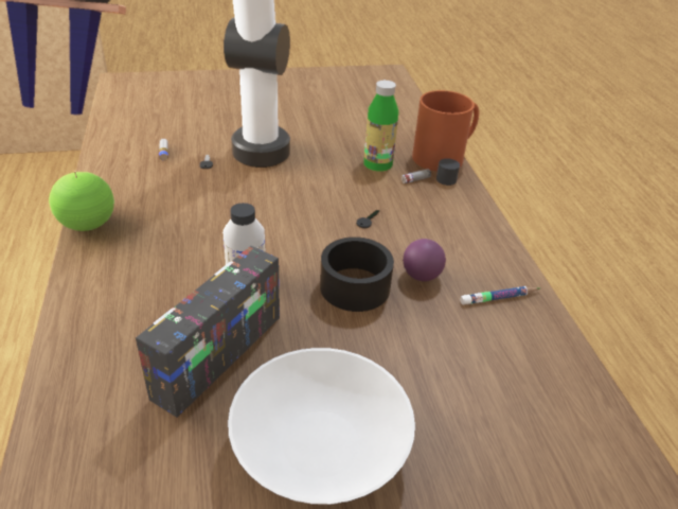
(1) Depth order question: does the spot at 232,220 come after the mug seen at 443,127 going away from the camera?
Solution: no
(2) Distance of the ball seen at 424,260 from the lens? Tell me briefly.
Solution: Maybe 80.9cm.
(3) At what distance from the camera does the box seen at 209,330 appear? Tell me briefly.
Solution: Approximately 64.8cm.
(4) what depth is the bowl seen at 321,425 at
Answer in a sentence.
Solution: The bowl seen at 321,425 sits about 65.4cm away.
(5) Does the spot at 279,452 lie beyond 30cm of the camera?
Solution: yes
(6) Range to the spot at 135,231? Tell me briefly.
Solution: 90.2cm from the camera.
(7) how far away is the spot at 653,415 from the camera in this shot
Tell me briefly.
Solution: Somewhere near 174.4cm.
